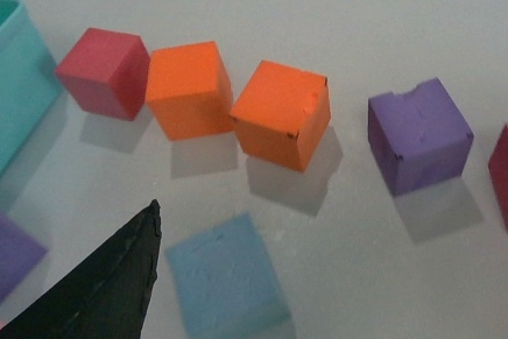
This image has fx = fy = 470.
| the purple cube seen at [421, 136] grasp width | 7.9 centimetres. |
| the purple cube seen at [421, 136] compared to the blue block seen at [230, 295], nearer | The blue block. |
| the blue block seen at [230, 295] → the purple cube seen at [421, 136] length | 17.0 centimetres. |
